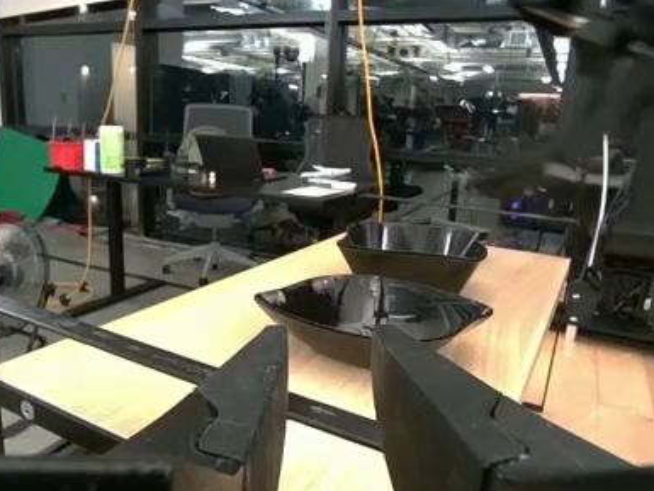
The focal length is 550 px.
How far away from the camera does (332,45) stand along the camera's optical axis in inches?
141.61

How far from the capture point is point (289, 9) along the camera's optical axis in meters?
3.94

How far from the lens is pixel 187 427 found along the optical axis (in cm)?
6.3

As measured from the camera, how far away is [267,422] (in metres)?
0.07

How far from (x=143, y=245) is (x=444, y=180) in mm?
2203

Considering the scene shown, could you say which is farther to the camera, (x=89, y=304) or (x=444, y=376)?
(x=89, y=304)

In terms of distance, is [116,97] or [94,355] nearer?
[94,355]

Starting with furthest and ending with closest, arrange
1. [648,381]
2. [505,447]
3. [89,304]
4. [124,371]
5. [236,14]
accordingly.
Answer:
[236,14]
[89,304]
[648,381]
[124,371]
[505,447]

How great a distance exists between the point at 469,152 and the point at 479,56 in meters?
0.62

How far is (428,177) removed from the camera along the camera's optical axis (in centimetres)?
375.9

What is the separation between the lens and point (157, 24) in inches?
164.14

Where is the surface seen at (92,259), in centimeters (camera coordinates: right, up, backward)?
(-152.3, -8.8, -344.7)

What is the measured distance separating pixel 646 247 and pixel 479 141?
10.640 ft

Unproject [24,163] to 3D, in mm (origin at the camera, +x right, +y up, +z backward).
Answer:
(-2426, 655, -4211)

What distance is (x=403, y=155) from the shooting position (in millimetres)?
3768

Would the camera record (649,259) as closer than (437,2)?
Yes

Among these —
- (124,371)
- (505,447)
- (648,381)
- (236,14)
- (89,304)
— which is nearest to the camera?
(505,447)

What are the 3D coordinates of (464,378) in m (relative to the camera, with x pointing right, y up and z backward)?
(0.020, -0.019, -0.082)

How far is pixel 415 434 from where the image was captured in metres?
0.08

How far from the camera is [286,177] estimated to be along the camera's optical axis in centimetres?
250.0

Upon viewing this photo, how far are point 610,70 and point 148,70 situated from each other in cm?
438.4

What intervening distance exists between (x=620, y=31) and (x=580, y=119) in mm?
57

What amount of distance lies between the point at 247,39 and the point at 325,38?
2.241ft
